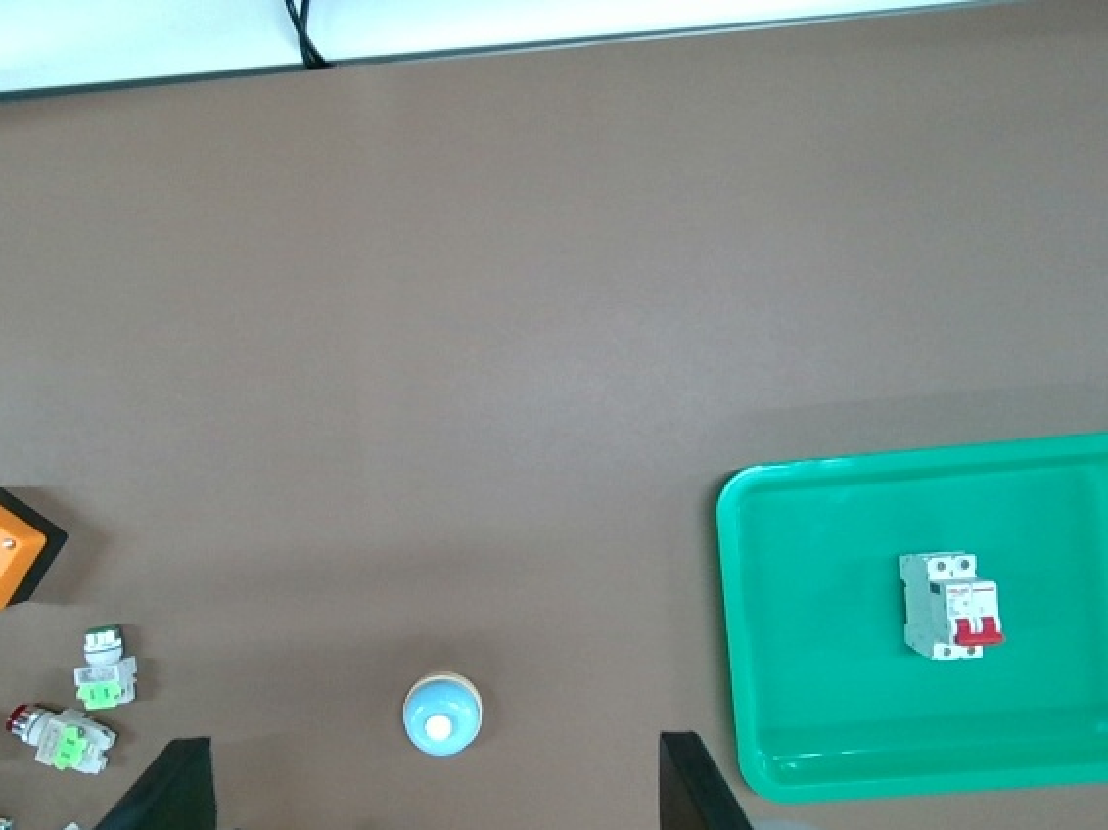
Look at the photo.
Input: How wide must the gripper open to fit around the breaker at x=948, y=601? Give it in m. Format: JSON
Output: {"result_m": 0.06}
